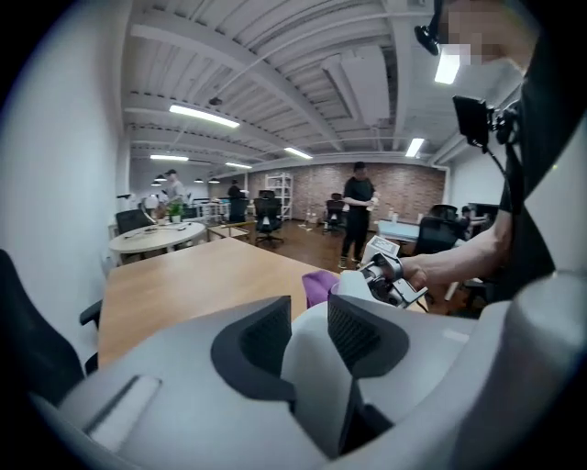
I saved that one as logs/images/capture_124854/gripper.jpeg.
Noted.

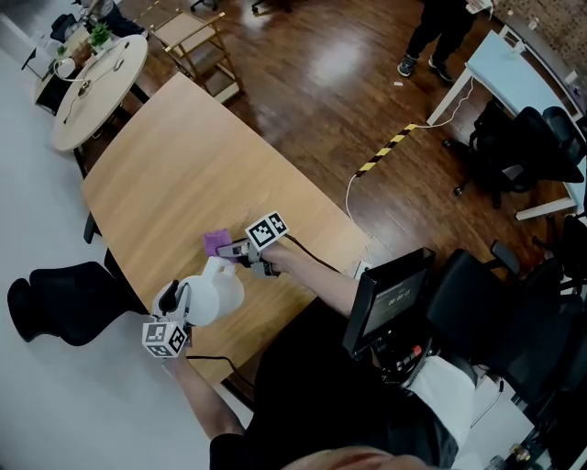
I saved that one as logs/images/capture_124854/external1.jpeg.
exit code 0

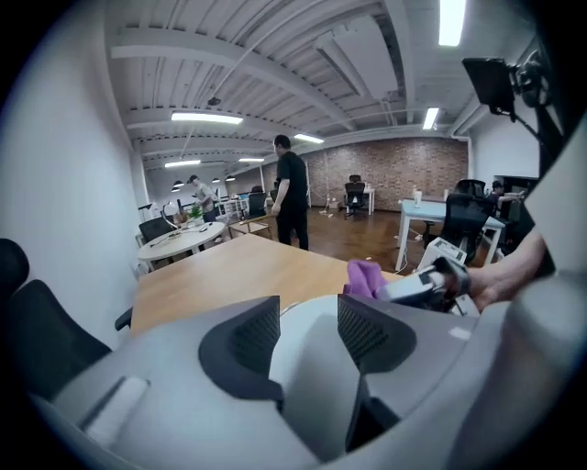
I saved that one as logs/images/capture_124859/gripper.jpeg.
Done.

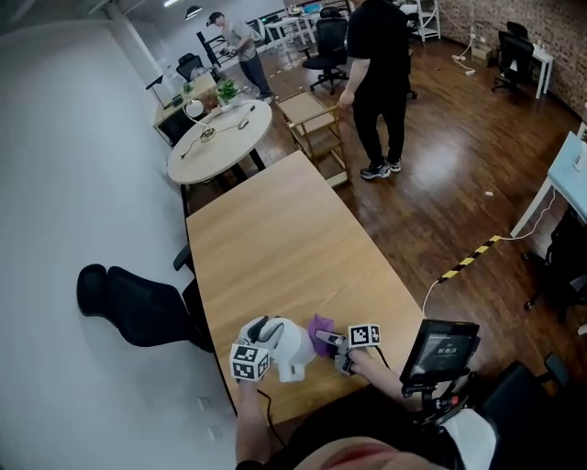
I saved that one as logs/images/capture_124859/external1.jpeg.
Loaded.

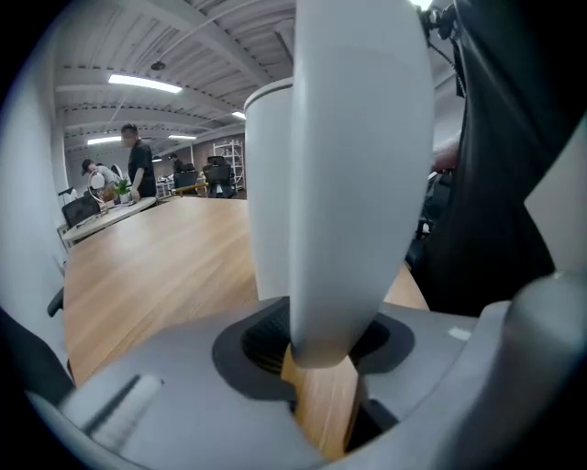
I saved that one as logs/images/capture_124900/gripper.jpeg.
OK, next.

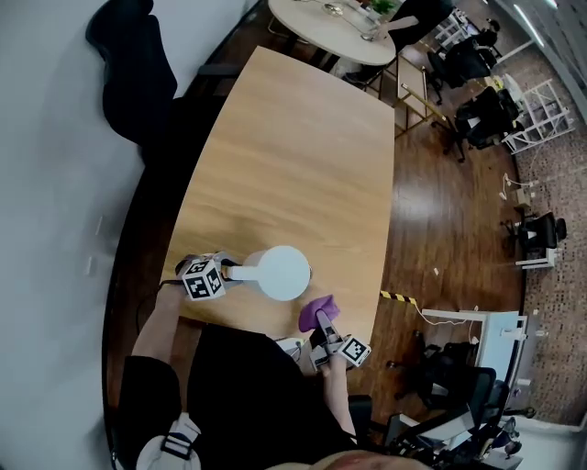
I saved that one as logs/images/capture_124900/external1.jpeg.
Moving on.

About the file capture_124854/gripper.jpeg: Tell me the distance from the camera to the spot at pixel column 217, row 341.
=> Maybe 5.6 centimetres.
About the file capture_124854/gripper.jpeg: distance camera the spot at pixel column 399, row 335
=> It's about 5.3 centimetres away.
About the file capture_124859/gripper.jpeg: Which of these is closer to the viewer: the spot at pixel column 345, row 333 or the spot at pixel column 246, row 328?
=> The nearer one is the spot at pixel column 246, row 328.
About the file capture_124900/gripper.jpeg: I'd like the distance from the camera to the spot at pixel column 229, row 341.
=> I'd say 5.2 centimetres.
